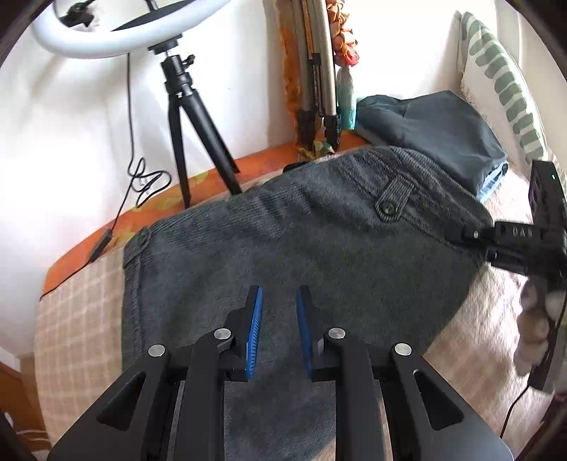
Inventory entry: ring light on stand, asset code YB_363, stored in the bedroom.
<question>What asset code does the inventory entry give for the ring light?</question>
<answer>The asset code given is YB_363.</answer>
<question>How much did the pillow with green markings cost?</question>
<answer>Can't tell from the photo.</answer>
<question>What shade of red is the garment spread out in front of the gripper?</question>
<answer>Not red; it's dark grey.</answer>
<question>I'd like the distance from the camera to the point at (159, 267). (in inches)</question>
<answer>7.6 inches</answer>
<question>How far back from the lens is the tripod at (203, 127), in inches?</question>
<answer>7.9 inches</answer>
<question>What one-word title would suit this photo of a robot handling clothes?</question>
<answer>Laundry</answer>
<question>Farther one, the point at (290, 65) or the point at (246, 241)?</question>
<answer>The point at (290, 65)</answer>
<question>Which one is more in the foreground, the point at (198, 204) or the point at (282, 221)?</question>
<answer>The point at (282, 221)</answer>
